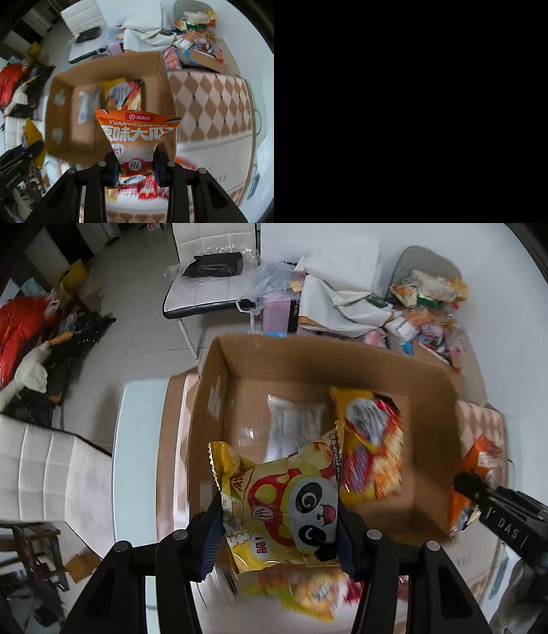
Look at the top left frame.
Compare the depth of the spot at pixel column 92, row 130 and the orange seed packet at column 137, row 135; which is closer to the camera?

orange seed packet at column 137, row 135

Compare the depth of the spot at pixel column 114, row 84 and the spot at pixel column 145, row 149; which is closer to the camera?

spot at pixel column 145, row 149

Compare the depth of the spot at pixel column 122, row 44 and the spot at pixel column 96, row 36; which is closer to the camera?

spot at pixel column 122, row 44

Compare the depth of the spot at pixel column 59, row 119 and the spot at pixel column 175, row 36; which is closer to the camera?

spot at pixel column 59, row 119

Distance, the orange seed packet at column 137, row 135 to the spot at pixel column 92, row 130 in centimetres? No need to be exact. Number only.

26

How far apart, point to point, are the spot at pixel column 59, row 119 and the spot at pixel column 114, row 84 in centimetres? No need to be exact. Number only.

22

